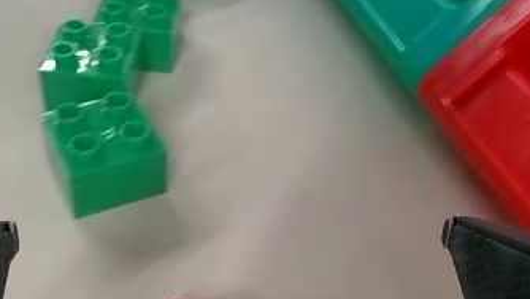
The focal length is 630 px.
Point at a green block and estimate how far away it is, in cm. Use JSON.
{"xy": [110, 159], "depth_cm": 18.8}
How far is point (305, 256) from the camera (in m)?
0.188
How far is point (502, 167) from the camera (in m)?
0.188
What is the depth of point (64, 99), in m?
0.220
